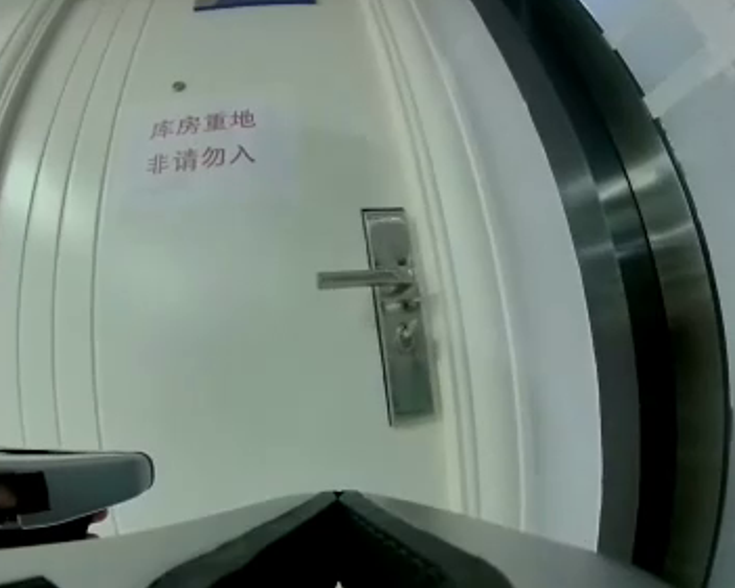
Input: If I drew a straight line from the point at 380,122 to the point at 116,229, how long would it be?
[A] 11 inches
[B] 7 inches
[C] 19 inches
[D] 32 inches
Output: C
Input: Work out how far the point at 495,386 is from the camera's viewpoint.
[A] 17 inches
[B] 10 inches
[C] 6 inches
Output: A
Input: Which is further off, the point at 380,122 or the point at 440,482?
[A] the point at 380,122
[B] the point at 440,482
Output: A
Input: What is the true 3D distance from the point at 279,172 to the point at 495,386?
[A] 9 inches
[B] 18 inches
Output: B
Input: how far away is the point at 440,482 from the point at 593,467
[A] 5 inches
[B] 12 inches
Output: B
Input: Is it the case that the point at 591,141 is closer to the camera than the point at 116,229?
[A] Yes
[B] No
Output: B
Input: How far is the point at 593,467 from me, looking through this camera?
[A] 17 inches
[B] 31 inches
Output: A
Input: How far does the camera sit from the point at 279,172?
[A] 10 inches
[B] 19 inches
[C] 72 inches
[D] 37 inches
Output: B
